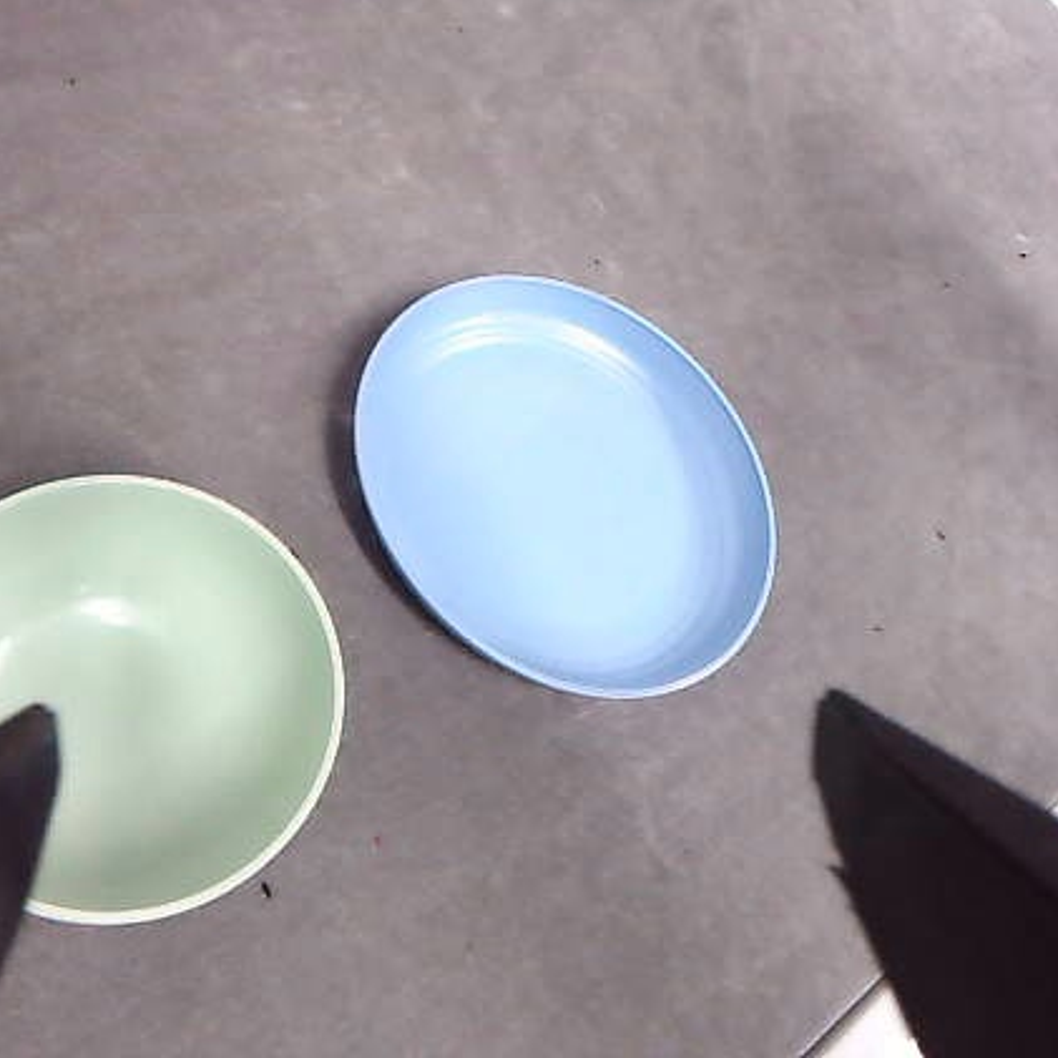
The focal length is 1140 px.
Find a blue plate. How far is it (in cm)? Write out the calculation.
Location: (564, 486)
Opposite edges: (396, 319), (732, 655)
Apparent size = √((732 − 396)² + (655 − 319)²) = 475 px
True size ≈ 20.0 cm
Depth = focal length × true size / apparent size = 1140 × 20.0 / 475 = 48.0 cm
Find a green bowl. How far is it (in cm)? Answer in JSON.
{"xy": [129, 604], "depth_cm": 40.2}
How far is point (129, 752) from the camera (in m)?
0.384
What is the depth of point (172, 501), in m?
0.386
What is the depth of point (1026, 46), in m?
0.900
